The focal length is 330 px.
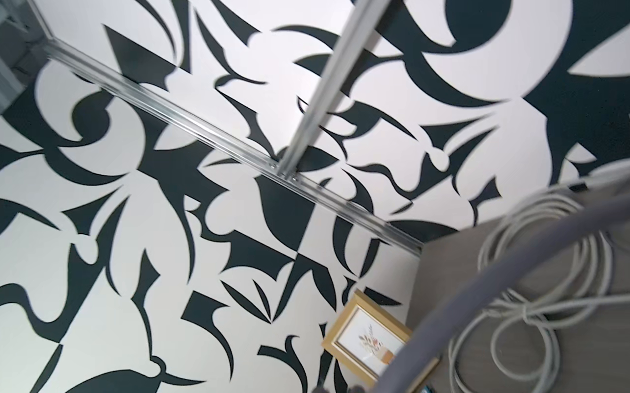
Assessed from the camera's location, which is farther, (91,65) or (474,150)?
(91,65)

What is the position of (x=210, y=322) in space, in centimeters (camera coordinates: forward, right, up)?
(68.8, -21.2, -24.5)

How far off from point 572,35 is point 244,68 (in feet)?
1.524

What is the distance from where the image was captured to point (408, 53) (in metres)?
0.435

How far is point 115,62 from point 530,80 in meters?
0.757

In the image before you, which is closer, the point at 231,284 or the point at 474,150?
the point at 474,150

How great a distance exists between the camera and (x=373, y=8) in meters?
0.373

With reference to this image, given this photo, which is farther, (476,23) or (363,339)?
(363,339)

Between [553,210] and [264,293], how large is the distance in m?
0.575

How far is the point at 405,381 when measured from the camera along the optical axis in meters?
0.063

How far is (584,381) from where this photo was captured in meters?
0.348

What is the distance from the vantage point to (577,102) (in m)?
0.388

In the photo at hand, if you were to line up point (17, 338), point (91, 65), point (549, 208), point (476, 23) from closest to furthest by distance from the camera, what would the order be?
point (476, 23) < point (549, 208) < point (17, 338) < point (91, 65)

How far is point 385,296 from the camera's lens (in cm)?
82.5

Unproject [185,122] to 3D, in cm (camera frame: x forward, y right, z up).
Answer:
(77.7, -28.8, 15.3)

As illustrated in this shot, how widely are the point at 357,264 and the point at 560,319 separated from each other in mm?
473

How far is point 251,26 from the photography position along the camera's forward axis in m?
0.501

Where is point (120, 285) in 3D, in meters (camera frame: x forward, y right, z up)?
(0.660, -0.371, -0.162)

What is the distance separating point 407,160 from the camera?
0.618 metres

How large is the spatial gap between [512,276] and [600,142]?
0.491 meters

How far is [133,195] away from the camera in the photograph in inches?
28.20

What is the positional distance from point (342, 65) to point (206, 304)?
51.8 cm

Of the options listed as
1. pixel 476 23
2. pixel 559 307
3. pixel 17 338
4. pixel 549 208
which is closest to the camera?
pixel 476 23
